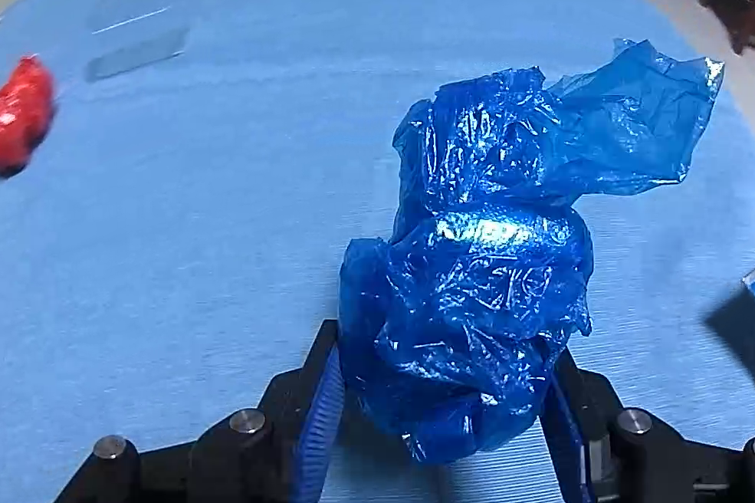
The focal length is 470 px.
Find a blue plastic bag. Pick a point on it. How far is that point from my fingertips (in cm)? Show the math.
Where the fingertips would meet: at (432, 333), depth ~ 13.1 cm
Blue plastic bag: at (458, 313), depth ~ 9.6 cm
Ahead = object depth - fingertip depth = 9.6 - 13.1 = -3.5 cm
Right of the fingertips ~ 0.6 cm
Down from the fingertips ~ -1.3 cm
Distance = sqrt(ahead**2 + right**2 + down**2) = sqrt((-3.5)**2 + 0.6**2 + (-1.3)**2) = 3.8 cm
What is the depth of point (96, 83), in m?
0.284
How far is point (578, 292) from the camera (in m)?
0.104
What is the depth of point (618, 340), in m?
0.187
